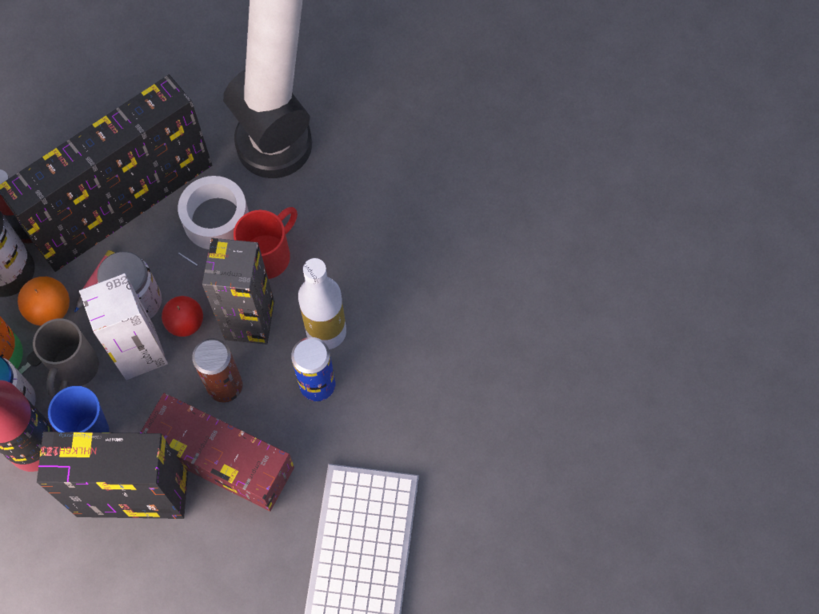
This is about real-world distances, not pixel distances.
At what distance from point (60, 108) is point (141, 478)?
72.8 centimetres

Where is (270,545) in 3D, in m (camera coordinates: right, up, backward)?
(-0.194, -0.334, -1.754)

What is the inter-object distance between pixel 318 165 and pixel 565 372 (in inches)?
20.02

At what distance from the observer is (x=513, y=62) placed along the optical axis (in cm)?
204.8

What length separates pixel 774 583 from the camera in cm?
173.0

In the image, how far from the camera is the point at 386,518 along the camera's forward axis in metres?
1.751

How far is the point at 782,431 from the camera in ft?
5.943

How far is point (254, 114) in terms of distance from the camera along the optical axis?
1842 millimetres

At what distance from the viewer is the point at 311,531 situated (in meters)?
1.762

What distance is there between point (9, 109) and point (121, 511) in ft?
2.339

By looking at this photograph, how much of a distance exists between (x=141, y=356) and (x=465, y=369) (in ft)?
1.545

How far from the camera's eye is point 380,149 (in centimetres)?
199.0

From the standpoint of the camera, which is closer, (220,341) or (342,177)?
(220,341)

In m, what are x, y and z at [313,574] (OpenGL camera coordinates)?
(-0.133, -0.368, -1.725)

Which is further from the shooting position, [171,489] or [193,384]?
[193,384]

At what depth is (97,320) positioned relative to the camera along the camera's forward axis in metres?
1.668

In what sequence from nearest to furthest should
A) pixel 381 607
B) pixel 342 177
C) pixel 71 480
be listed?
pixel 71 480
pixel 381 607
pixel 342 177
